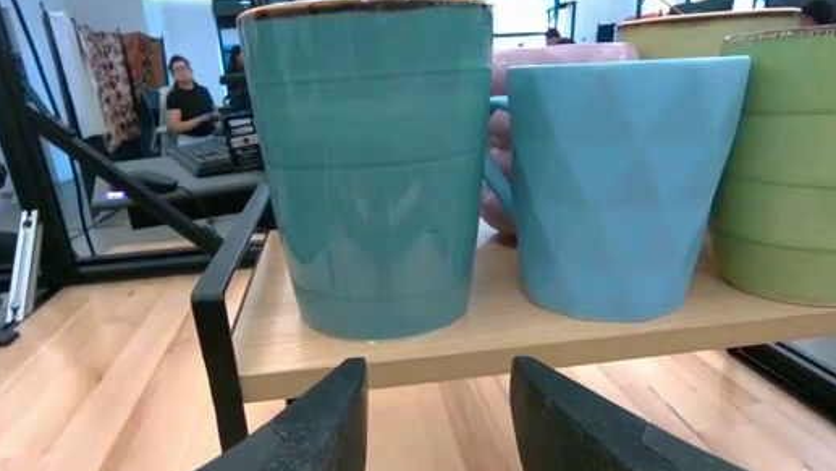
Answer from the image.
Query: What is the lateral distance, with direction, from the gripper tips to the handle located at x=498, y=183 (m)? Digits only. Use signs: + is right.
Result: 0.039
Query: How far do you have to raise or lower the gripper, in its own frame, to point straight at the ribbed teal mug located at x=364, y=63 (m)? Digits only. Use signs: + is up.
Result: 0.063
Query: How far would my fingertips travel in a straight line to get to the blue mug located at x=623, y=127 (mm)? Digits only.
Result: 128
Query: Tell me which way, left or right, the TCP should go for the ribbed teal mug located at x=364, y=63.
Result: left
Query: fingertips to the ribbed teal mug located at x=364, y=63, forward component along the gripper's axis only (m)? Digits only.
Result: 0.082
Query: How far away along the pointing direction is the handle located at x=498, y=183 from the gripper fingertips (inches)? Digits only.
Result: 6.2
